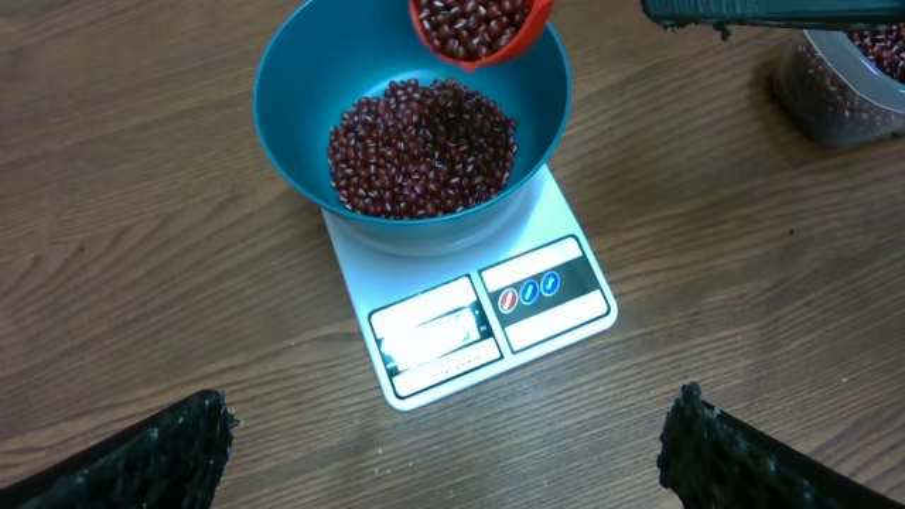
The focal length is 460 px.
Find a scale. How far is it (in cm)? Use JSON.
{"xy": [467, 311], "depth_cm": 28.1}
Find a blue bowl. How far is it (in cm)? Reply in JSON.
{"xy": [347, 47], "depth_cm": 29.1}
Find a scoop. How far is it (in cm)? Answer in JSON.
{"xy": [529, 33], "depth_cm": 19.1}
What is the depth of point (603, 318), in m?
0.282
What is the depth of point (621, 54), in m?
0.374
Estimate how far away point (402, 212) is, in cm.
26.6
